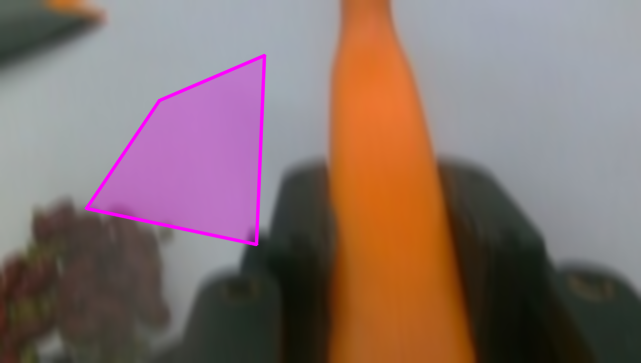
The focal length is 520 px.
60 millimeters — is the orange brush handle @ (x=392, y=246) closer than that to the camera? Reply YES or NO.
NO

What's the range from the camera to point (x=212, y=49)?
277 millimeters

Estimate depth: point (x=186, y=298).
167 millimeters

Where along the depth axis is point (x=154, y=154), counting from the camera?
218 millimeters

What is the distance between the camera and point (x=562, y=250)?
171 millimeters

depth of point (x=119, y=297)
165 millimeters

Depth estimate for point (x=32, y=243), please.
187 millimeters

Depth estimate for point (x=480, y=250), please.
76 millimeters

